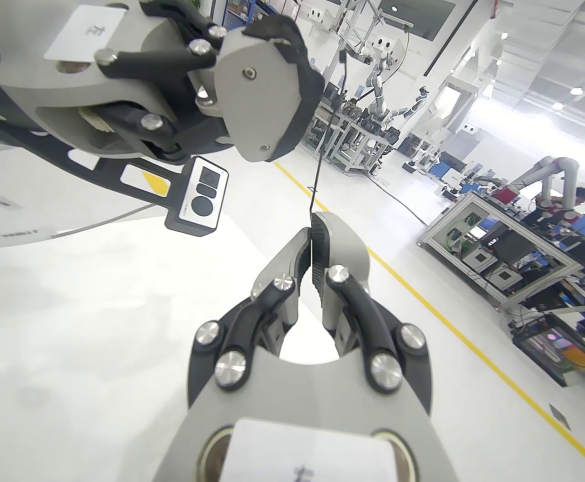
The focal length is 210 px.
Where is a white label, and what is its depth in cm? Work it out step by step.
Position in the image: (265, 451)
Edge pixels: (228, 450), (392, 450)
Size in the image = 392 − 228 = 164 px
True size ≈ 3.6 cm
Distance from the camera = focal length × true size / size in the image = 210 × 3.6 / 164 = 4.6 cm
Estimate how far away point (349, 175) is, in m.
3.877
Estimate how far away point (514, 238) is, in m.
2.470
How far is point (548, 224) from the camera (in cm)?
252.2
